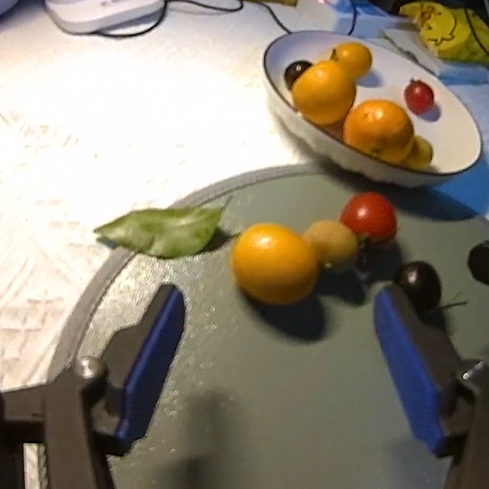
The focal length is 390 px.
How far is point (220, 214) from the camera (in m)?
0.178
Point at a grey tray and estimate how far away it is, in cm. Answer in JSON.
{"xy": [280, 484], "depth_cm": 11.6}
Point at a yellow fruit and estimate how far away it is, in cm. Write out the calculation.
Position in the image: (273, 263)
Edges: (233, 247), (315, 282)
Size in pixels = √((315 - 233)² + (282 - 247)²) = 89 px
True size ≈ 3.6 cm
Depth = focal length · true size / size in pixels = 390 · 3.6 / 89 = 15.8 cm
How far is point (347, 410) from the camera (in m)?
0.143
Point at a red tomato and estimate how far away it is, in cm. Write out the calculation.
Position in the image: (369, 214)
Edges: (351, 199), (394, 236)
Size in pixels = √((394 - 351)² + (236 - 199)²) = 57 px
True size ≈ 2.8 cm
Depth = focal length · true size / size in pixels = 390 · 2.8 / 57 = 19.2 cm
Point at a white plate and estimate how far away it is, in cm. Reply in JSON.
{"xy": [450, 128], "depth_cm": 29.6}
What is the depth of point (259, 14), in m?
0.385
